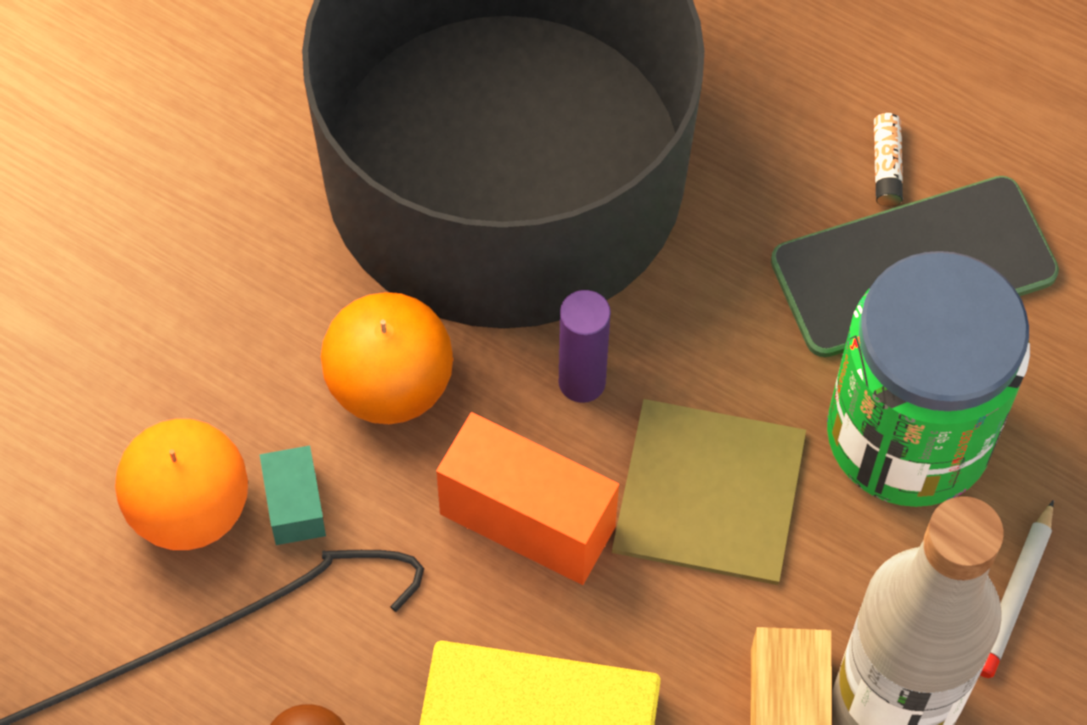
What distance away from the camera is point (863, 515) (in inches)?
50.49

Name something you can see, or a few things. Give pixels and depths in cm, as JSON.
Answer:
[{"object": "phone", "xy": [880, 239], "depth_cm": 134.2}]

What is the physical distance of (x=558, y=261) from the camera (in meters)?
1.264

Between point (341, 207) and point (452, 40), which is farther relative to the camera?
point (452, 40)

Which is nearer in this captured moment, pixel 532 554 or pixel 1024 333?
pixel 1024 333

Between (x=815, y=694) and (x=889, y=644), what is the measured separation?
11.5 cm

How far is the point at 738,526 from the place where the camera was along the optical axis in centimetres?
127.4

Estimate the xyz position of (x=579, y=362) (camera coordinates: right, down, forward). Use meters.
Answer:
(0.018, 0.000, 1.266)

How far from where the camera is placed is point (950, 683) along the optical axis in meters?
1.114

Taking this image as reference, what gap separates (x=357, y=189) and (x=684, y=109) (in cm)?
19.0

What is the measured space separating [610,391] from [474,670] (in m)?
0.175

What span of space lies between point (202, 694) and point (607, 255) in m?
0.296

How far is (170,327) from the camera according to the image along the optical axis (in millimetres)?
1326

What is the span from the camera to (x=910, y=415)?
1.189 meters

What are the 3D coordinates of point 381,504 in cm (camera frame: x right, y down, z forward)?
(-8.1, 7.2, 128.3)

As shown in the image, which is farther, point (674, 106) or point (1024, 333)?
point (674, 106)

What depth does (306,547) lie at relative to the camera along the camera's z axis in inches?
50.10

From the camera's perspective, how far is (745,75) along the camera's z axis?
1.395 metres
